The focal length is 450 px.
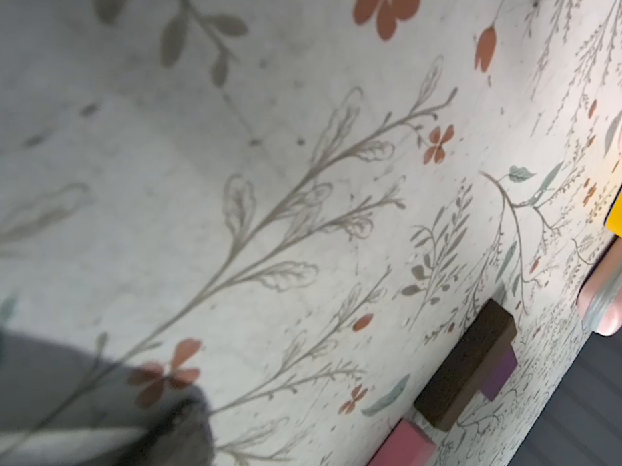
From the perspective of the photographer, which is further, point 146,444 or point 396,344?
point 396,344

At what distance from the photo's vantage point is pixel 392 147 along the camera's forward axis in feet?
0.34

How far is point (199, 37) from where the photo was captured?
6.5 centimetres

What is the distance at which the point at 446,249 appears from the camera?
152mm

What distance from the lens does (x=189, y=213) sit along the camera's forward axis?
0.08 metres

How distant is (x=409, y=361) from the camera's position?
0.603 feet

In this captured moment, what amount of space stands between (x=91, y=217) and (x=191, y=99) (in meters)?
0.02

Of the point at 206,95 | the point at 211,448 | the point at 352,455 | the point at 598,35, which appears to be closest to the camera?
the point at 206,95

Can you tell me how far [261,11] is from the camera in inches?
2.63

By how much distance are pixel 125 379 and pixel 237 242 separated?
1.11 inches

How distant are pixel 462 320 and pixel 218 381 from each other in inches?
5.09

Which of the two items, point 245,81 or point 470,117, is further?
point 470,117

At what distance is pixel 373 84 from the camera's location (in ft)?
0.29

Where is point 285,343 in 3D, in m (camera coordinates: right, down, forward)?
(-0.004, 0.025, 0.120)

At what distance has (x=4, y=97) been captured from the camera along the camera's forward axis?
58 mm

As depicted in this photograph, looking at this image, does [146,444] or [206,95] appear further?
[146,444]

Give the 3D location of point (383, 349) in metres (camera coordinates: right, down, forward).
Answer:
(0.026, 0.037, 0.161)

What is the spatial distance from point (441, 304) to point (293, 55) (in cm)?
12.8

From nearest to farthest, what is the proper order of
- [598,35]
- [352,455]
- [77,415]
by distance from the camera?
[77,415] < [598,35] < [352,455]

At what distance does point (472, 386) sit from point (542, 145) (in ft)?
0.39

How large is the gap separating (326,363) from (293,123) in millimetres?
77

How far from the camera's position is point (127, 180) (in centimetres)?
7.1

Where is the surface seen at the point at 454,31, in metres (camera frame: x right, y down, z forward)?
(0.032, -0.043, 0.093)
